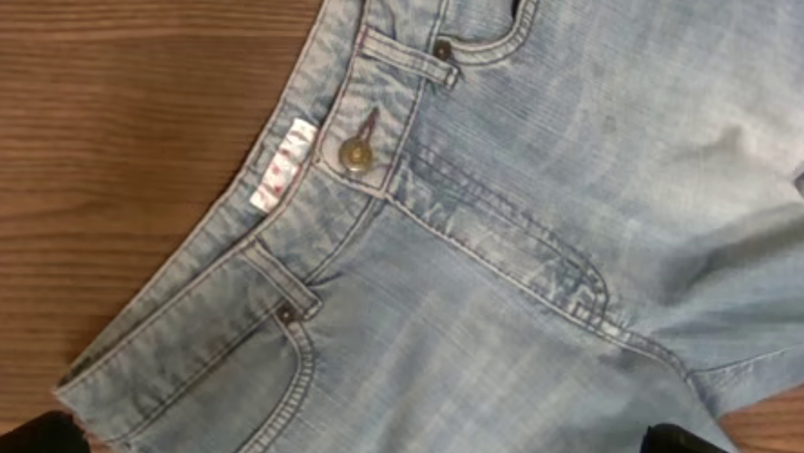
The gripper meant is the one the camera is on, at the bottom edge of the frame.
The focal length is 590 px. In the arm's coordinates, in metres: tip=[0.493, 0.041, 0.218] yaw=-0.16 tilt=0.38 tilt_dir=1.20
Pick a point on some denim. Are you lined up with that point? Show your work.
Denim: pixel (627, 238)
Going straight down, the gripper lands at: (326, 265)
Offset right in the image ~ 0.168 m
Offset up in the image ~ 0.015 m
Image right, in the arm's axes = (cos(yaw), sin(yaw)) = (cos(-0.16), sin(-0.16)) = (0.987, -0.159)
Image up, in the arm's axes = (-sin(yaw), cos(yaw)) = (0.159, 0.987)
Move = offset right * image right + offset up * image up = 0.168 * (0.987, -0.159) + 0.015 * (0.159, 0.987) = (0.168, -0.012) m
New position = tip + move = (0.493, 0.041) + (0.168, -0.012) = (0.661, 0.029) m
Length of the move = sqrt(0.168**2 + (-0.012)**2) = 0.168 m
Lined up (within 0.02 m)? 0.168 >= 0.02, so no
